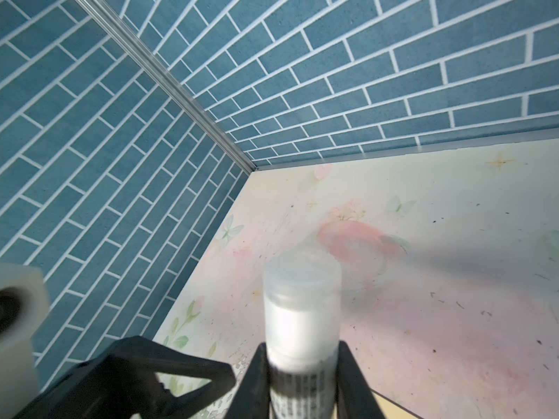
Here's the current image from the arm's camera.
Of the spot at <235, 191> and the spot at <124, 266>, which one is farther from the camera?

The spot at <235, 191> is the more distant one.

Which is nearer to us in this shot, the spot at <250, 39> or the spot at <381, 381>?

The spot at <381, 381>.

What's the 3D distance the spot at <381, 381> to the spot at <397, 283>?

approx 0.119 meters

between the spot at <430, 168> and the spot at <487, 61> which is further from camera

The more distant is the spot at <430, 168>.

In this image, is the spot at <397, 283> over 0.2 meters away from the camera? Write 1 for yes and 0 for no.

1

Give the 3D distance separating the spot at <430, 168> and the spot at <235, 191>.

Close to 0.622 meters.

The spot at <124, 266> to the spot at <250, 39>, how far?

It comes to 0.587 meters.

